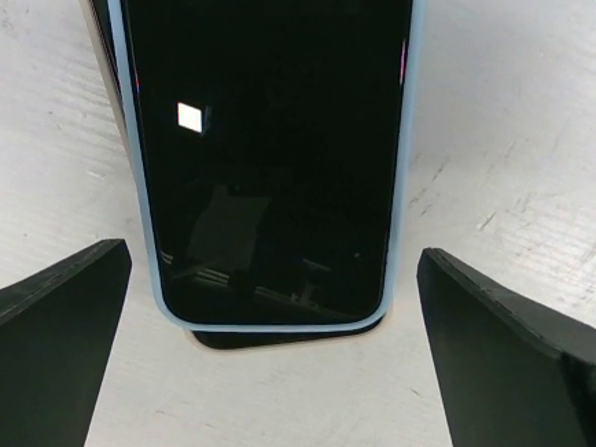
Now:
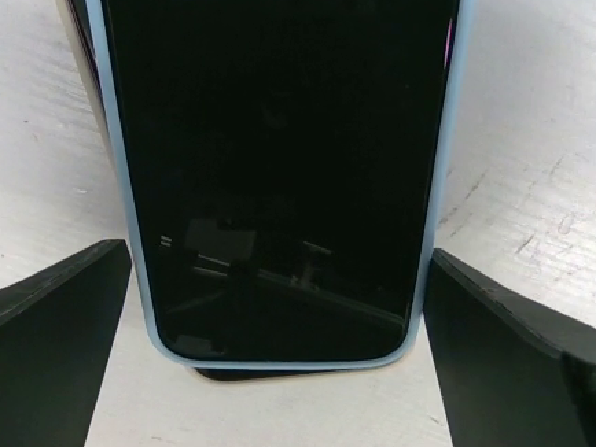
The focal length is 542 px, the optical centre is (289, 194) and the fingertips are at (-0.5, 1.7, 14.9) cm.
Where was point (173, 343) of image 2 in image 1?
[176, 306]
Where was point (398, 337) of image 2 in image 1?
[375, 300]
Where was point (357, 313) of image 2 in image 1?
[338, 276]
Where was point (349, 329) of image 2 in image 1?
[331, 292]
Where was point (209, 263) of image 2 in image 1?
[209, 235]
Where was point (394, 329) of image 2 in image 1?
[371, 292]
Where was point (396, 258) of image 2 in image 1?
[370, 227]
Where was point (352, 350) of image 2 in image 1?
[335, 313]
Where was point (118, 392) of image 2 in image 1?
[124, 365]
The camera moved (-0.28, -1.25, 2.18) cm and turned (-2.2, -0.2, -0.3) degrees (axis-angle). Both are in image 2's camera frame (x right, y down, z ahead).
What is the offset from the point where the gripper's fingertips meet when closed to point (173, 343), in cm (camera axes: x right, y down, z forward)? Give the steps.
In image 1: (176, 306)
Lens distortion: small
With the camera's turn undone = (176, 306) rotated by (2.2, 0.2, 0.3) degrees = (178, 284)
Parallax in y = 284 - 343 = -59 px
Pixels from centre = 284 - 194 = 90 px
Depth = (focal length * move down - pixels from centre * move ahead) / parallax = (542 * (-1.25) - 90 * 2.18) / (-59) = (-677.5 - 196.2) / (-59) = -873.7 / (-59) = 14.8 cm
Right of the camera = (x - centre x) * depth / focal length = (173 - 289) * 14.8 / 542 = -3.2 cm
Down from the camera = (y - centre y) * depth / focal length = (343 - 194) * 14.8 / 542 = 4.1 cm
Offset = (right, down, depth) - fingertips = (-3.2, 4.1, 14.8) - (-0.5, 1.7, 14.9) = (-2.7, 2.4, -0.1) cm
Is that point where the fingertips would close? maybe
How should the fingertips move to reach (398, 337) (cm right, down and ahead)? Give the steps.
In image 1: (375, 300)
Lens distortion: small
With the camera's turn undone = (375, 300) rotated by (2.2, 0.2, 0.3) degrees = (376, 279)
Parallax in y = 279 - 337 = -58 px
Pixels from centre = 279 - 194 = 85 px
Depth = (focal length * move down - pixels from centre * move ahead) / parallax = (542 * (-1.25) - 85 * 2.18) / (-58) = (-677.5 - 185.3) / (-58) = -862.8 / (-58) = 14.9 cm
Right of the camera = (x - centre x) * depth / focal length = (398 - 289) * 14.9 / 542 = 3.0 cm
Down from the camera = (y - centre y) * depth / focal length = (337 - 194) * 14.9 / 542 = 3.9 cm
Offset = (right, down, depth) - fingertips = (3.0, 3.9, 14.9) - (-0.5, 1.7, 14.9) = (3.5, 2.2, 0.0) cm
Is that point where the fingertips would close? maybe
